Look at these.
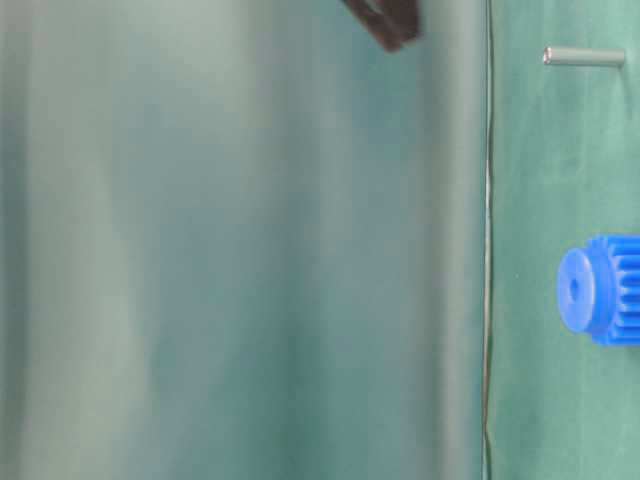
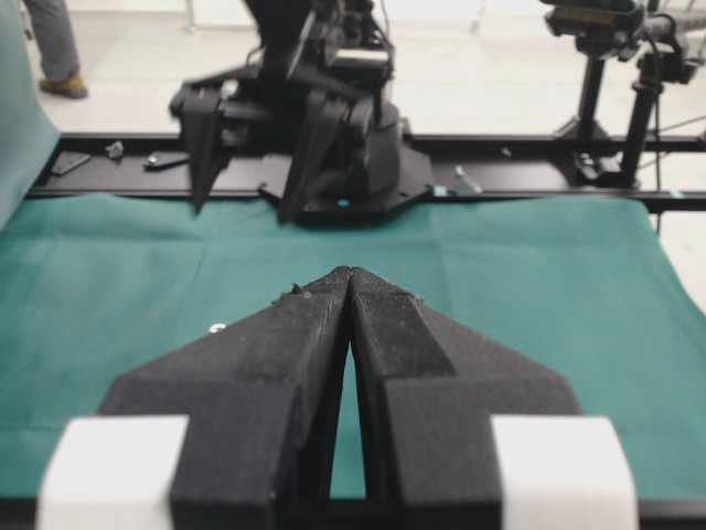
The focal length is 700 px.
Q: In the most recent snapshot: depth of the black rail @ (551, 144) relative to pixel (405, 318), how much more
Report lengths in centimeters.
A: 72.0
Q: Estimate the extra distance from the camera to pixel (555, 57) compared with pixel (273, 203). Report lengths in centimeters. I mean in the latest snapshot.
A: 251.3
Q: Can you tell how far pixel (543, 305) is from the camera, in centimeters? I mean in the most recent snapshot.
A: 56.0
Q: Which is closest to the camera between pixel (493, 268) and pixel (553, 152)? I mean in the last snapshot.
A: pixel (493, 268)
